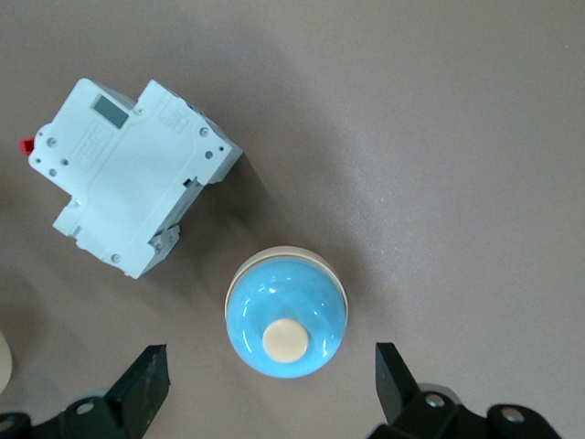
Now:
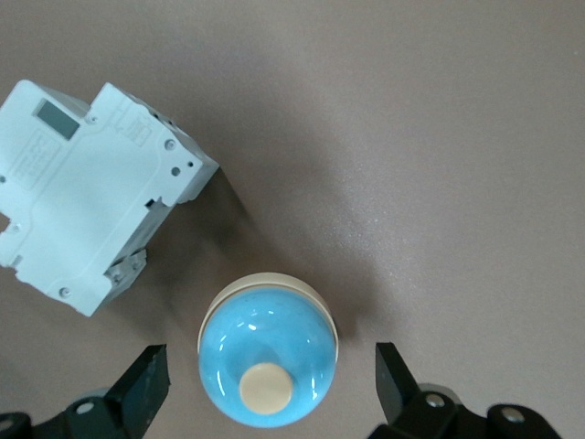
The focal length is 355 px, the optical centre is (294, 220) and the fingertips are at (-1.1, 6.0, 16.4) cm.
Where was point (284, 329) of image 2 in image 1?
[301, 292]
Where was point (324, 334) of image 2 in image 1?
[335, 298]
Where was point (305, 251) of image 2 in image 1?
[319, 227]
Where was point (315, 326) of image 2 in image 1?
[328, 290]
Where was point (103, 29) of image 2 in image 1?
[143, 32]
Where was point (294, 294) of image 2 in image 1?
[309, 263]
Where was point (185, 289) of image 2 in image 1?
[212, 260]
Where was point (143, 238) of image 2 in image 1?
[178, 213]
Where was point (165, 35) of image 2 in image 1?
[196, 36]
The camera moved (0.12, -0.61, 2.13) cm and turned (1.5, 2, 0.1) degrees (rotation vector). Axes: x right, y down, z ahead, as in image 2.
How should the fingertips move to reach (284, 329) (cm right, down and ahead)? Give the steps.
Same point in image 1: (301, 292)
Lens distortion: small
Without the rotation = (301, 292) rotated by (-1.5, -2, -0.1) degrees = (289, 302)
Disparity in y = 302 − 329 = -27 px
Pixels from centre = 302 − 220 = 82 px
Depth = (focal length × move down − pixels from centre × move ahead) / disparity = (355 × (-0.61) − 82 × 2.13) / (-27) = (-216.55 − 174.66) / (-27) = -391.21 / (-27) = 14.5 cm
Right of the camera = (x − centre x) × depth / focal length = (284 − 294) × 14.5 / 355 = -0.4 cm
Down from the camera = (y − centre y) × depth / focal length = (329 − 220) × 14.5 / 355 = 4.5 cm
Offset = (right, down, depth) − fingertips = (-0.4, 4.5, 14.5) − (-1.1, 6.0, 16.4) = (0.7, -1.5, -1.9) cm
Would closing now pinch that exact spot? maybe
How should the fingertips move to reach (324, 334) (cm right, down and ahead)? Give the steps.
Same point in image 1: (335, 298)
Lens distortion: small
Without the rotation = (335, 298) rotated by (-1.5, -2, -0.1) degrees = (323, 307)
Disparity in y = 307 − 334 = -27 px
Pixels from centre = 307 − 220 = 87 px
Depth = (focal length × move down − pixels from centre × move ahead) / disparity = (355 × (-0.61) − 87 × 2.13) / (-27) = (-216.55 − 185.31) / (-27) = -401.86 / (-27) = 14.9 cm
Right of the camera = (x − centre x) × depth / focal length = (324 − 294) × 14.9 / 355 = 1.3 cm
Down from the camera = (y − centre y) × depth / focal length = (334 − 220) × 14.9 / 355 = 4.8 cm
Offset = (right, down, depth) − fingertips = (1.3, 4.8, 14.9) − (-1.1, 6.0, 16.4) = (2.4, -1.2, -1.5) cm
Would closing now pinch that exact spot? maybe
